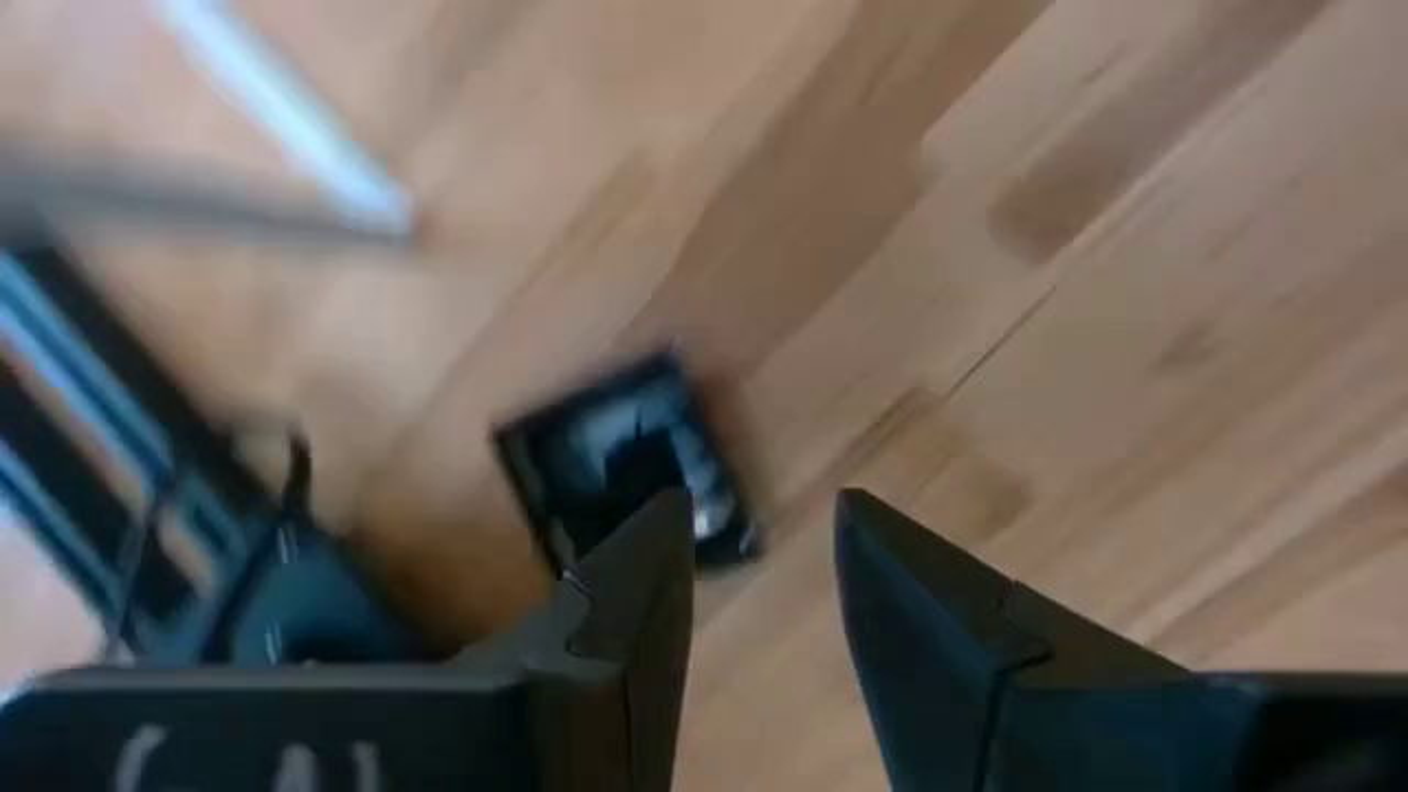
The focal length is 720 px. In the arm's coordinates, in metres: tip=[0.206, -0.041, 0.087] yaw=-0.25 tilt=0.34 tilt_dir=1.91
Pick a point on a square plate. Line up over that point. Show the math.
Square plate: pixel (628, 458)
Going straight down, the gripper lands at: (809, 449)
Offset right in the picture ≈ -0.049 m
Offset up in the picture ≈ -0.002 m
Picture right, in the arm's axes = (cos(yaw), sin(yaw)) = (cos(-0.25), sin(-0.25)) = (0.969, -0.247)
Picture up, in the arm's axes = (-sin(yaw), cos(yaw)) = (0.247, 0.969)
Move = offset right × picture right + offset up × picture up = -0.049 × (0.969, -0.247) + (-0.002) × (0.247, 0.969) = (-0.048, 0.010) m
Goal = tip + move = (0.206, -0.041) + (-0.048, 0.010) = (0.158, -0.031) m
Distance to move = √((-0.048)² + 0.010²) = 0.049 m
Lined up to begin with (within 0.02 m)? 0.049 ≥ 0.02, so no
